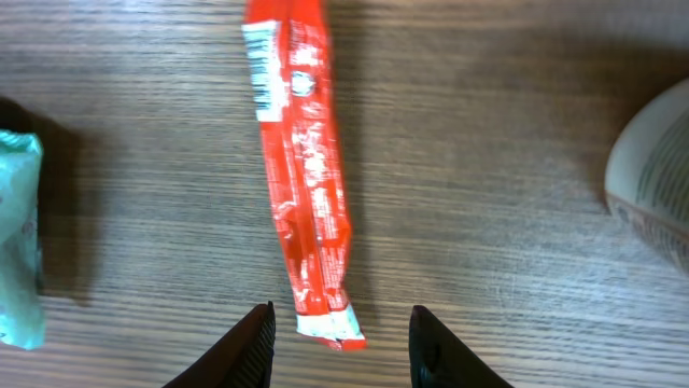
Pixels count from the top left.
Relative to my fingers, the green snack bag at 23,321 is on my left.
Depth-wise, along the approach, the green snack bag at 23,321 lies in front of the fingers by 4.8 centimeters.
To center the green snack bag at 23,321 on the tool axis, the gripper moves 14.8 centimeters left and 5.0 centimeters down.
